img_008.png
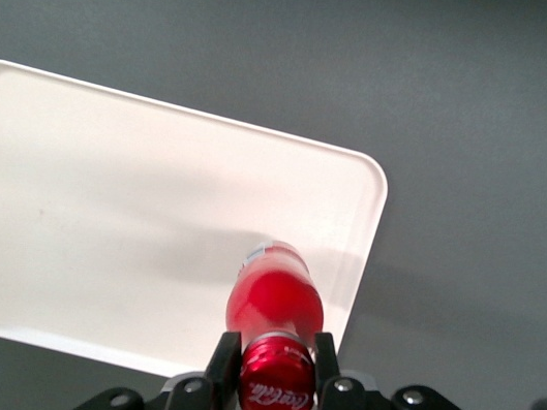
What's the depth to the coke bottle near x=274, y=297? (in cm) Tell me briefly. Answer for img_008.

Roughly 18.6 centimetres from the viewpoint.

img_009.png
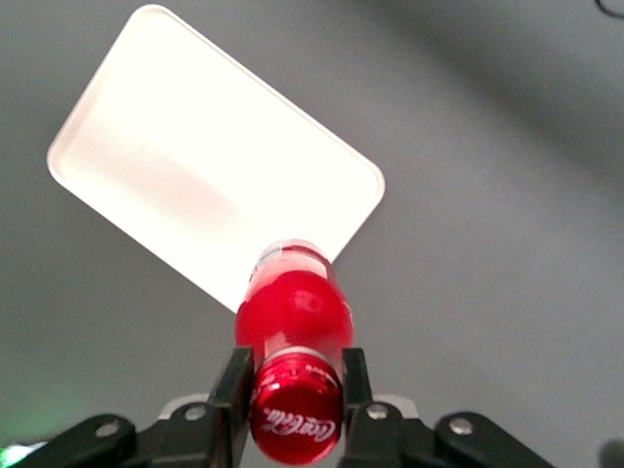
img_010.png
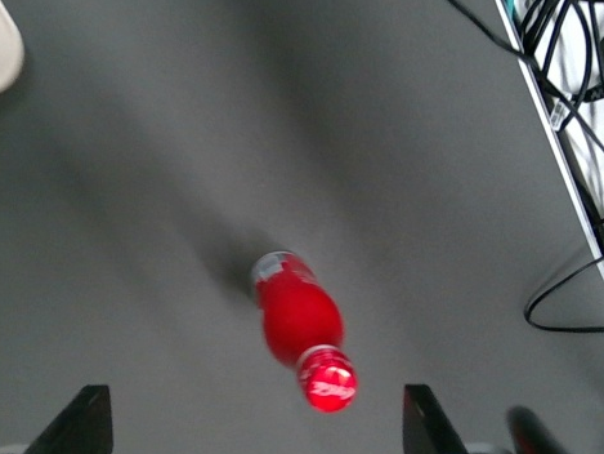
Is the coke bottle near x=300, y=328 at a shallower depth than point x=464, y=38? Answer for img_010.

Yes.

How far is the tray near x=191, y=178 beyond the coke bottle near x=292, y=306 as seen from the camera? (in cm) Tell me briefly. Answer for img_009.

The gap is 42.8 centimetres.

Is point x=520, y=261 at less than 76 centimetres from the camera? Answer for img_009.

Yes.

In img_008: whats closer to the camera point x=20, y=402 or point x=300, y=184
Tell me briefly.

Point x=300, y=184 is nearer the lens.

